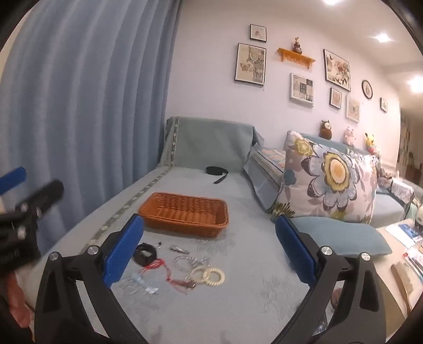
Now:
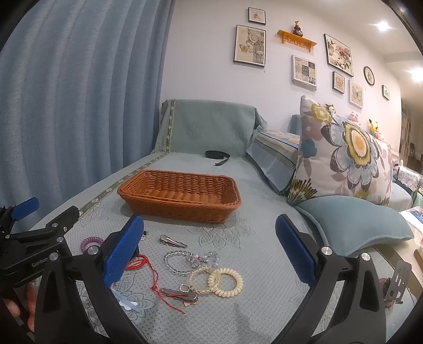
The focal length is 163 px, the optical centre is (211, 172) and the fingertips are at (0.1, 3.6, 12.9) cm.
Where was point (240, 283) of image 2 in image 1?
[223, 277]
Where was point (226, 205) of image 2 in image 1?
[217, 225]
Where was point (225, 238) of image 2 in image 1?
[216, 248]
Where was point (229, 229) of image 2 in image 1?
[220, 241]
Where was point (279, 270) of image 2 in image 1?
[252, 271]
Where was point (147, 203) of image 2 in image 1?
[160, 222]
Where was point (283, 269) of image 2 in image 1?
[256, 270]
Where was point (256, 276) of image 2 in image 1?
[235, 274]
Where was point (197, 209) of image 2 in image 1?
[196, 228]
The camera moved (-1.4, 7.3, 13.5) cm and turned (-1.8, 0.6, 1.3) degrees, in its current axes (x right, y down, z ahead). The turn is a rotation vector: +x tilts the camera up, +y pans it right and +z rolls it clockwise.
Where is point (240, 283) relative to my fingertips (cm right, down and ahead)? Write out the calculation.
In image 1: (223, 277)
Lens distortion: too large to triangulate
Estimated depth ≈ 20.8 cm
Right of the camera ≈ 4.6 cm
Down from the camera ≈ 17.3 cm
Offset = (right, down, depth) - fingertips = (4.6, 17.3, 20.8) - (0.1, 3.6, 12.9) = (4.5, 13.7, 7.9) cm
Between the fingers? no
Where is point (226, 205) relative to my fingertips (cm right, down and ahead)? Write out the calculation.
In image 1: (217, 225)
Lens distortion: too large to triangulate
Estimated depth ≈ 33.4 cm
Right of the camera ≈ 3.2 cm
Down from the camera ≈ 6.9 cm
Offset = (right, down, depth) - fingertips = (3.2, 6.9, 33.4) - (0.1, 3.6, 12.9) = (3.1, 3.3, 20.5) cm
Between the fingers? no
